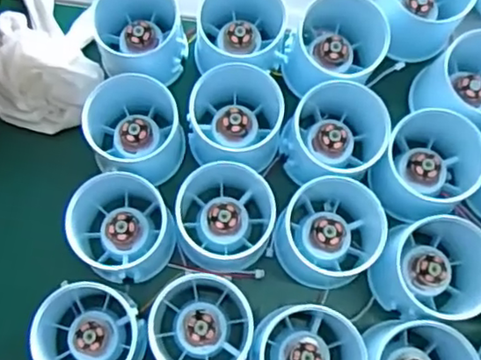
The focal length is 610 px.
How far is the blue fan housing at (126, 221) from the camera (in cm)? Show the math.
Edge pixels: (119, 171), (120, 284)
True size: about 6.2 cm
Size in the image = sqrt((120 - 119)^2 + (284 - 171)^2) = 113 px
Distance = focal length * true size / size in the image = 610 * 6.2 / 113 = 33.5 cm
